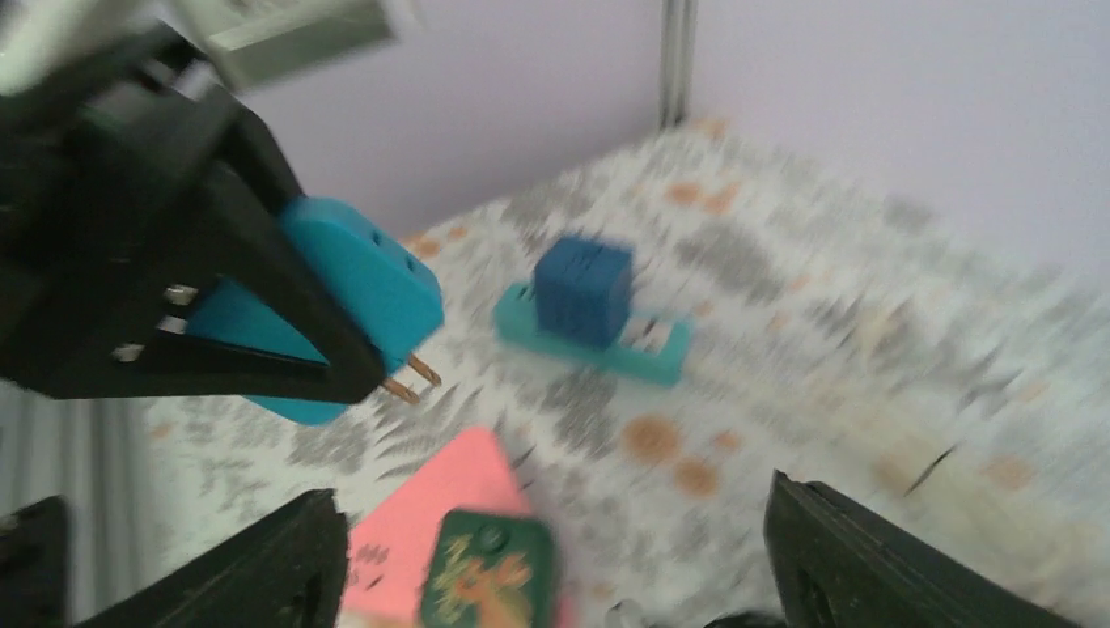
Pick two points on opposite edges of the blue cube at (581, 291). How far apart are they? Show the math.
Real span ≈ 7.5 cm
Edges: (571, 340), (593, 241)
Span in the image = sqrt((593 - 571)^2 + (340 - 241)^2) = 101 px
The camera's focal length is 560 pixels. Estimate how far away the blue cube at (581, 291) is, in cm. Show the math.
Depth = focal length * real span / span in the image = 560 * 7.5 / 101 = 41.6 cm
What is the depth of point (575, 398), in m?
0.436
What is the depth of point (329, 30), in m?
0.106
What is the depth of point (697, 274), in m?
0.530
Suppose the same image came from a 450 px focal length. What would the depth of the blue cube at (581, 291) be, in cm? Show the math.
Depth = focal length * real span / span in the image = 450 * 7.5 / 101 = 33.4 cm
